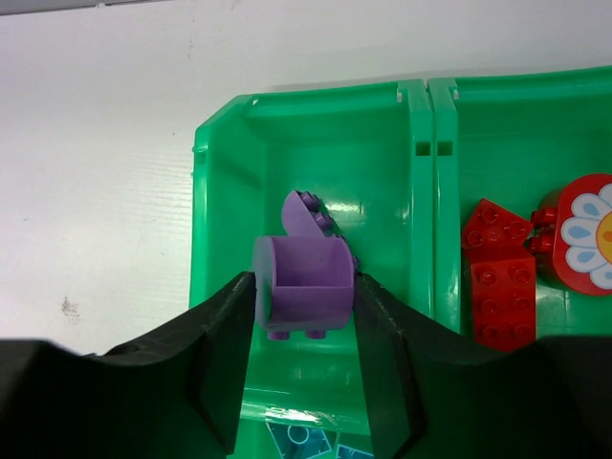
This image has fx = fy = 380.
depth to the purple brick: 148 mm
